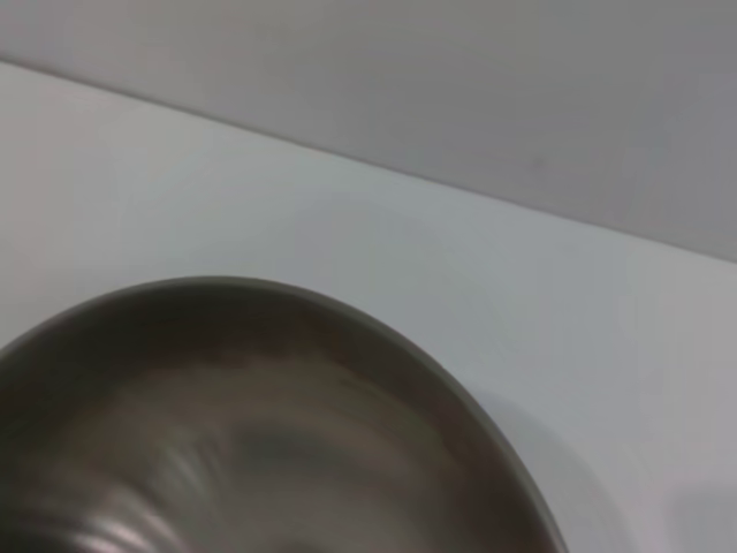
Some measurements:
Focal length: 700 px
How much distance separates the camera from the spot at pixel 244,258? Round it.
That's 38 cm.
I need the actual distance from the spot at pixel 123,30 to the spot at pixel 295,146, not the on-screen one. Round it.
They're about 12 cm apart.
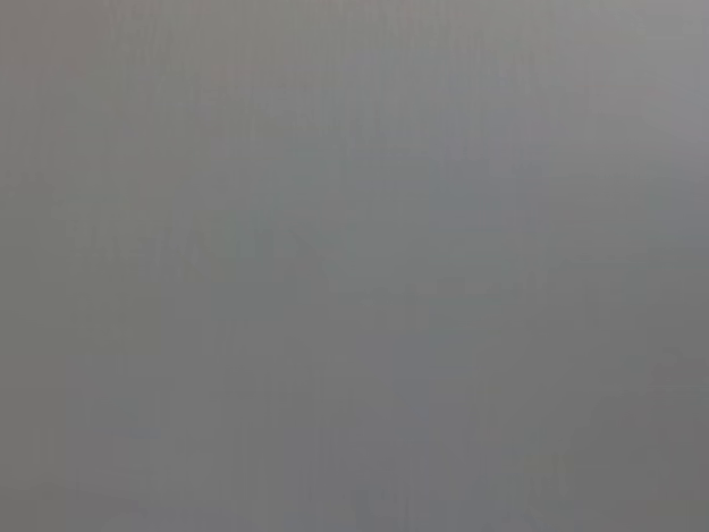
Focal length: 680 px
How much distance separates the camera from the spot at pixel 576,286? Round it.
That's 47 cm.
I need the actual distance from the spot at pixel 407,212 to the spot at pixel 576,286, not the on-screen one. Round it.
They're about 13 cm apart.
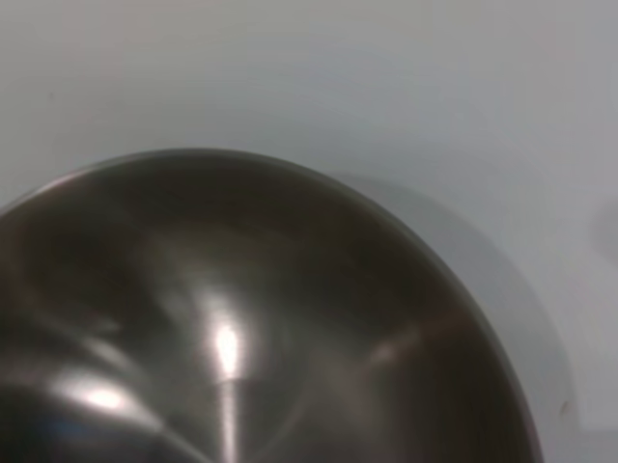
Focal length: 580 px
How much distance separates the camera from the spot at pixel 369,131? Round it.
That's 27 cm.
I need the actual distance from the spot at pixel 383,105 to the spot at pixel 486,222, not the on-screen one. Round it.
They're about 7 cm apart.
